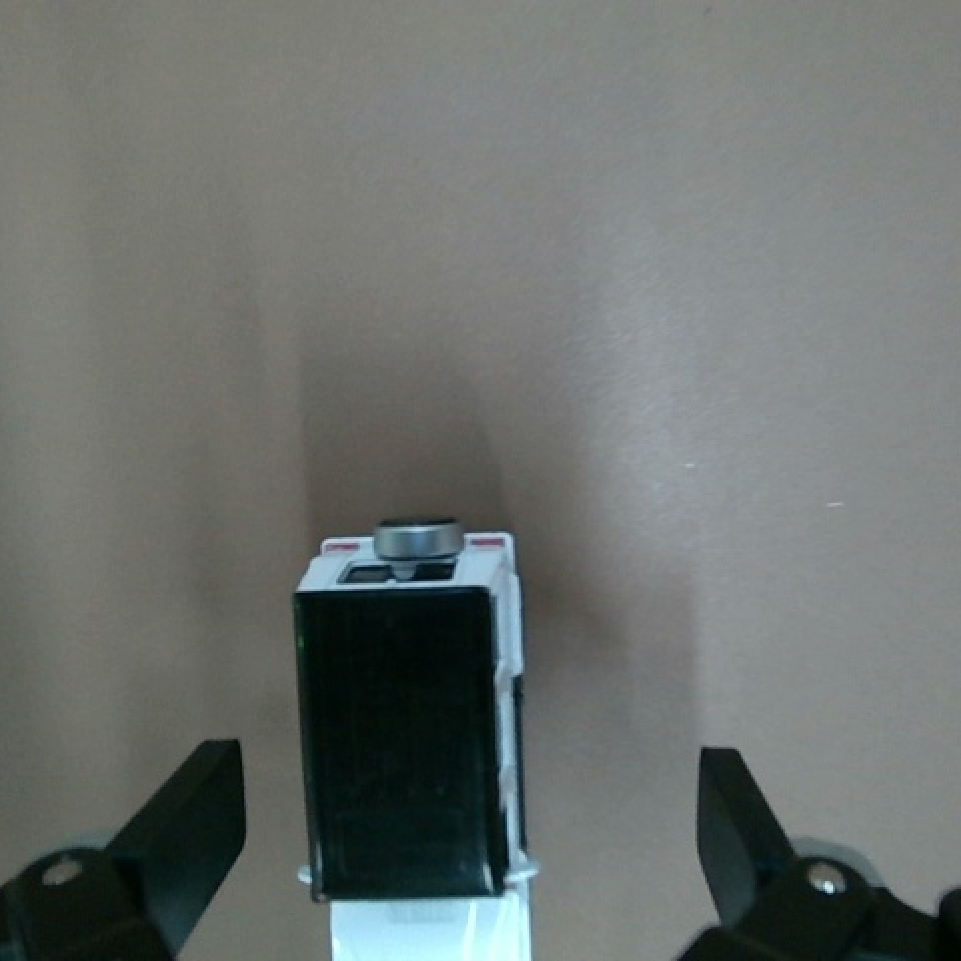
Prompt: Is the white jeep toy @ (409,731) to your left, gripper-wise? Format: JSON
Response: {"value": true}

